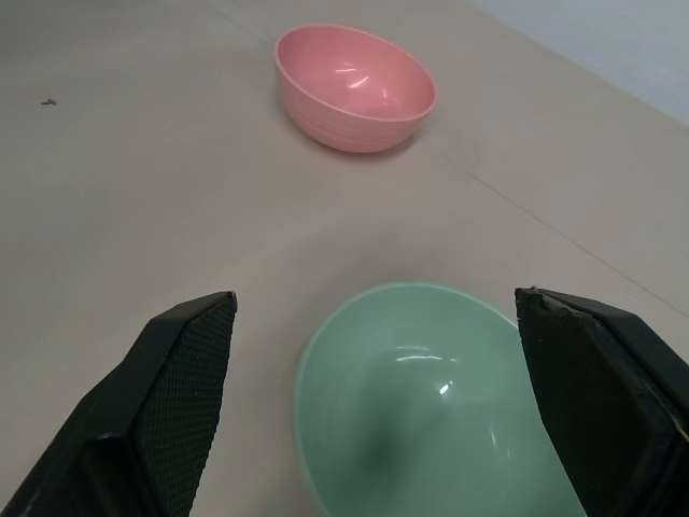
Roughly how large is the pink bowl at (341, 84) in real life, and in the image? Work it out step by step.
True size ≈ 12.2 cm
Edge pixels: (275, 52), (420, 124)
Size in the image = √((420 - 275)² + (124 - 52)²) = 162 px
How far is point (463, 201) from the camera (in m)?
0.358
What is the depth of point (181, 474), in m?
0.068
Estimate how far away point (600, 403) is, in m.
0.068
